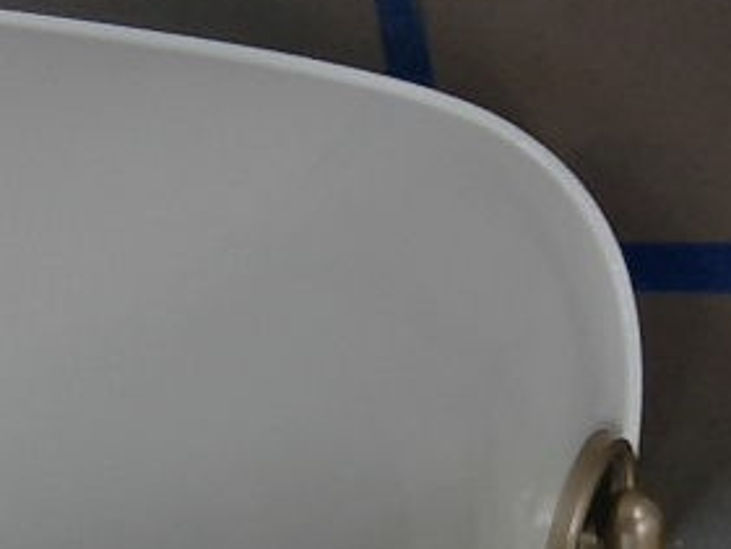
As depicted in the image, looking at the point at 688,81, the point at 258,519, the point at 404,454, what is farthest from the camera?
the point at 688,81

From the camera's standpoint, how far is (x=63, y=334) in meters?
0.140

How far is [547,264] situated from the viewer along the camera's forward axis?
20.0 centimetres

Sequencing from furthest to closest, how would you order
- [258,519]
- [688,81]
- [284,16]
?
[284,16] > [688,81] > [258,519]

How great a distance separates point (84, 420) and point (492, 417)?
0.217 ft

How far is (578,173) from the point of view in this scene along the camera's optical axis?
23.2 cm

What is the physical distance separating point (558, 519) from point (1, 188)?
3.86 inches

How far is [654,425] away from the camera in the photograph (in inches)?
9.58

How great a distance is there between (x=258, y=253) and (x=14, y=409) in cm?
4.5

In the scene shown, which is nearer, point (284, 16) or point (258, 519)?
point (258, 519)

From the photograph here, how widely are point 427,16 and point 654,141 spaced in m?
0.050

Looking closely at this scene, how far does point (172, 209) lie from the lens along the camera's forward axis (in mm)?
169

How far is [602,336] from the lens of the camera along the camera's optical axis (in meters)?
0.208

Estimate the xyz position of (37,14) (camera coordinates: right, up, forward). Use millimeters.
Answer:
(-76, 60, 287)

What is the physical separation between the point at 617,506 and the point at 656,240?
56 millimetres

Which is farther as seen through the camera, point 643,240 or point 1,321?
point 643,240

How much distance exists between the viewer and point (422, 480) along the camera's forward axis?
16.0cm

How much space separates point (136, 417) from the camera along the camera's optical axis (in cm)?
13.6

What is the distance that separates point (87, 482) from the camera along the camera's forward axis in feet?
0.418

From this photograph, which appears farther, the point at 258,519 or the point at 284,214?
the point at 284,214

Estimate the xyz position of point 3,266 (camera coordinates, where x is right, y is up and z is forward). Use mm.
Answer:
(-44, 1, 150)

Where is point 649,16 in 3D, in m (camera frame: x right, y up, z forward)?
(0.050, 0.045, 0.215)

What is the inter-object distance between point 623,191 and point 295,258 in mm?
86
